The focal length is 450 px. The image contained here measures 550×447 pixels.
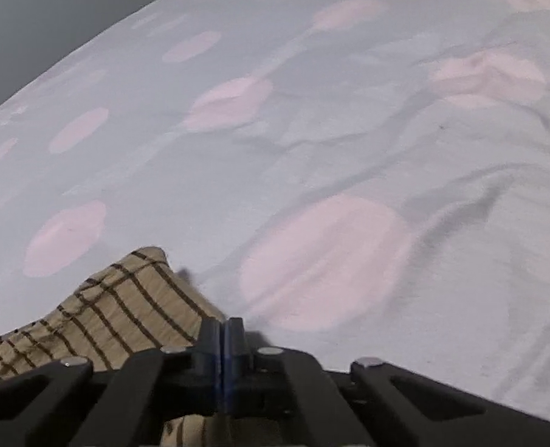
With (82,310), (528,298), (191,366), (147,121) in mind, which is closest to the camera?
(191,366)

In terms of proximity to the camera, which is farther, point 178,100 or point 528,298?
point 178,100

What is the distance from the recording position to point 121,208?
0.901 ft

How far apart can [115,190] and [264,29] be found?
0.236 metres

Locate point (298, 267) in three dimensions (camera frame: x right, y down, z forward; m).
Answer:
(0.010, 0.018, 0.190)

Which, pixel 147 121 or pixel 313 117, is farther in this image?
pixel 147 121

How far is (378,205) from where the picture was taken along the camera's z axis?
7.79 inches

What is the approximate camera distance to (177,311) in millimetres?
168

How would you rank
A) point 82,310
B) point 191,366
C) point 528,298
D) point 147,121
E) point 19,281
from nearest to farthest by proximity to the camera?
point 191,366 < point 528,298 < point 82,310 < point 19,281 < point 147,121

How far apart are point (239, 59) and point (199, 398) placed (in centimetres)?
34.4

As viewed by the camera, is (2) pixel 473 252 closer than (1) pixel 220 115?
Yes

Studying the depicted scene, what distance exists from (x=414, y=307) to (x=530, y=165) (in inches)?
3.51

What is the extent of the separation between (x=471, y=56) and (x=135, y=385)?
27.6 cm

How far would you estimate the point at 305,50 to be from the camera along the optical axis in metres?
0.350

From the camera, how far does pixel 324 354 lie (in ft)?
0.512

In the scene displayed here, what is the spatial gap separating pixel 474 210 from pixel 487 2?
242 millimetres

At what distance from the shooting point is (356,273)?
176 millimetres

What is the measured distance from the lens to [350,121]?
0.836 ft

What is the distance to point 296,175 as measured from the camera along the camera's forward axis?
0.771 feet

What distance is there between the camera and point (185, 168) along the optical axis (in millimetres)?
282

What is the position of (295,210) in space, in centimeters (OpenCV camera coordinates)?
(1.0, -0.6, 21.5)

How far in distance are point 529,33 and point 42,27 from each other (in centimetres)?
148.5

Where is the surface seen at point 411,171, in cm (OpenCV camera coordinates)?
(6.4, -2.4, 20.7)
